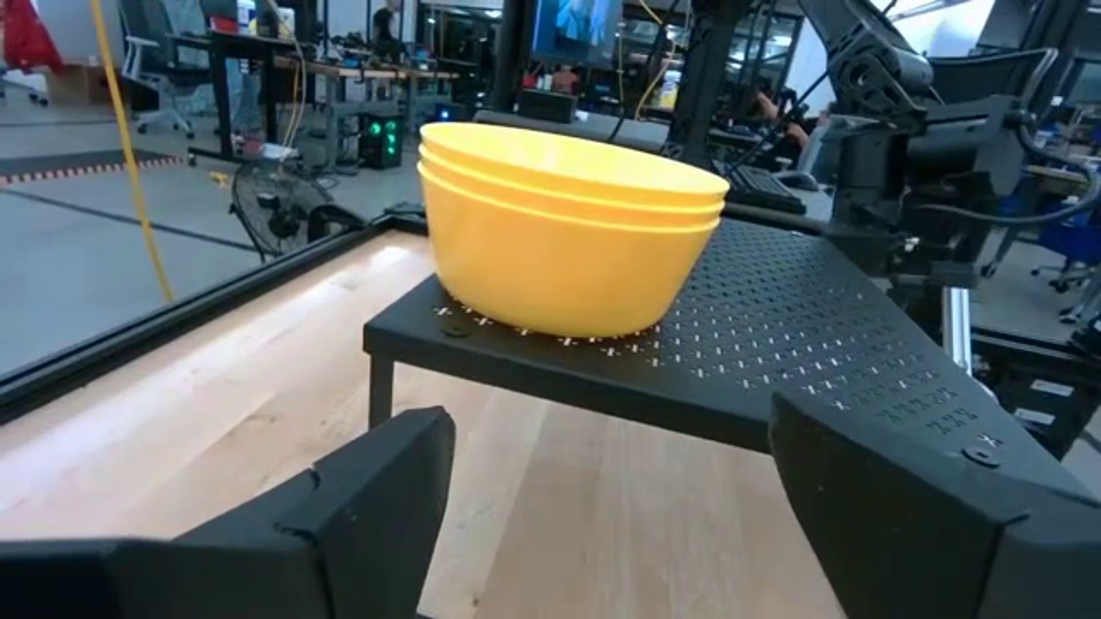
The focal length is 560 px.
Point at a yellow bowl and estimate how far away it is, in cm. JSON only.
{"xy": [563, 275], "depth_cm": 19.1}
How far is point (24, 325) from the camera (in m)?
1.982
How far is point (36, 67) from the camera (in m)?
4.354
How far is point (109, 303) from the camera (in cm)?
222.8
